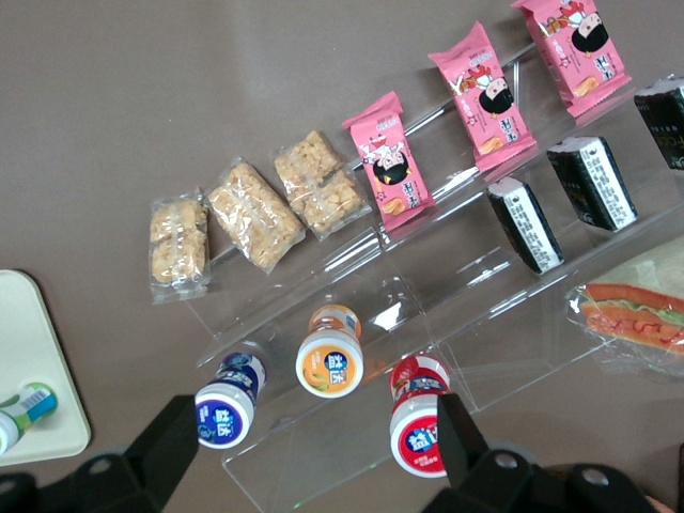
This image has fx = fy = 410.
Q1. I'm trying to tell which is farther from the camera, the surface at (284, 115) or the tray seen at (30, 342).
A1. I think the tray seen at (30, 342).

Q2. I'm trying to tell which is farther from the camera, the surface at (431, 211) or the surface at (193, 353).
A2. I think the surface at (193, 353).

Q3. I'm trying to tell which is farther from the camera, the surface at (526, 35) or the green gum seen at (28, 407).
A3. I think the green gum seen at (28, 407).

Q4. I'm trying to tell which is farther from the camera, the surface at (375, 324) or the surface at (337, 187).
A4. I think the surface at (375, 324).

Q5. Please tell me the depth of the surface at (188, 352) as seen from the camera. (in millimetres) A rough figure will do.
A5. Its depth is about 525 mm.

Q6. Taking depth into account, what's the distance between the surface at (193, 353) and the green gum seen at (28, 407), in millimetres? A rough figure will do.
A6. 212 mm or so.

